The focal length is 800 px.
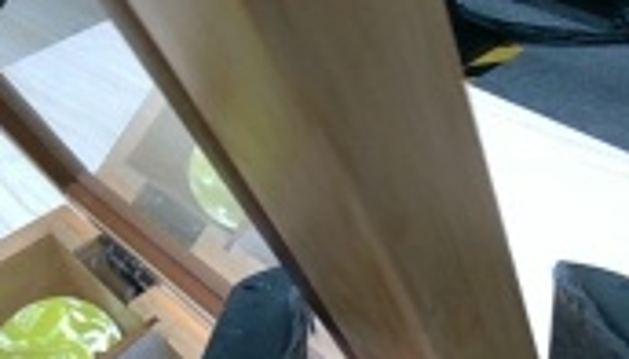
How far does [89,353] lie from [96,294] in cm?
2.4

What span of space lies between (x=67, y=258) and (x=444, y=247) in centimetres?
24.7

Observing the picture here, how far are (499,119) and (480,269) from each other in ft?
1.256

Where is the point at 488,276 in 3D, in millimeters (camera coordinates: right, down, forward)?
(16, 9, 74)

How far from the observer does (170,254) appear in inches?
10.09

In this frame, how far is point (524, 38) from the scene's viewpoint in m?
1.709

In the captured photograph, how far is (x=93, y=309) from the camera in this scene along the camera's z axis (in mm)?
290

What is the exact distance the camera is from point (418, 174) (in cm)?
6.4

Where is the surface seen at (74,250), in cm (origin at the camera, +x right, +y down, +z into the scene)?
(-8.5, 2.6, 28.7)

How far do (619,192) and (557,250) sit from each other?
0.173ft

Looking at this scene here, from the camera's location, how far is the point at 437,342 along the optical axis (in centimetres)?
7.3

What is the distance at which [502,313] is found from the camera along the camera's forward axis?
0.078 m

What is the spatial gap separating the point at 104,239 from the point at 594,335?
231mm

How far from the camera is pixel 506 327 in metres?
0.079

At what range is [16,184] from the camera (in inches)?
17.91

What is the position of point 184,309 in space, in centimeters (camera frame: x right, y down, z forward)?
(-4.1, 4.2, 25.2)

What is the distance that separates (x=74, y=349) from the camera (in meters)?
0.267
